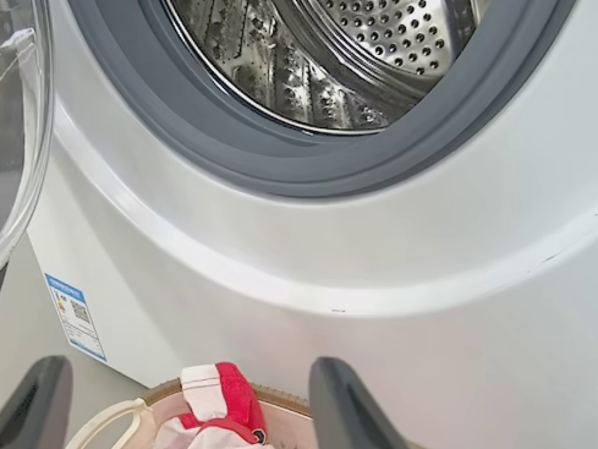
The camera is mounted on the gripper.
Q1. At what distance from the camera does the surface at (547,109) appear? Report lengths in inches.
A1. 12.0

Q2. Answer this for the image: the surface at (317,275) closer to the camera than the surface at (502,76)? True or false?
A2. false

Q3. What's the depth of the surface at (542,110) in this frame? Report lengths in inches.
A3. 12.1

Q4. What's the distance to the surface at (133,115) from the camera position? Report lengths in inches.
A4. 17.8

Q5. I want to know how far the surface at (225,179) is from the camera. Report lengths in inches.
A5. 17.0

Q6. Depth to the surface at (565,431), please. Report lengths in inches.
A6. 14.2

